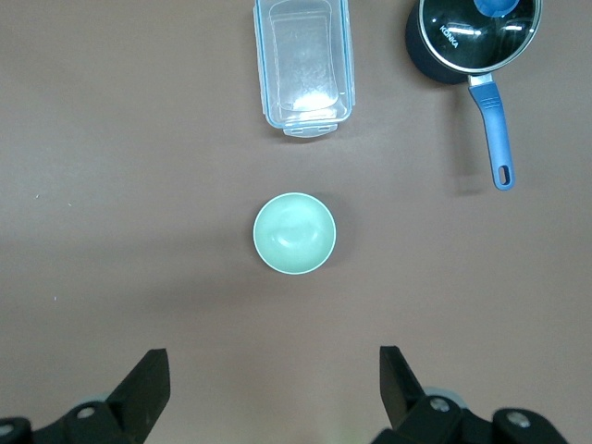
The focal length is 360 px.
**Give me the width of the green bowl, please. Answer in millimeters.**
140mm

**depth of the green bowl
Answer in millimeters.**
622mm

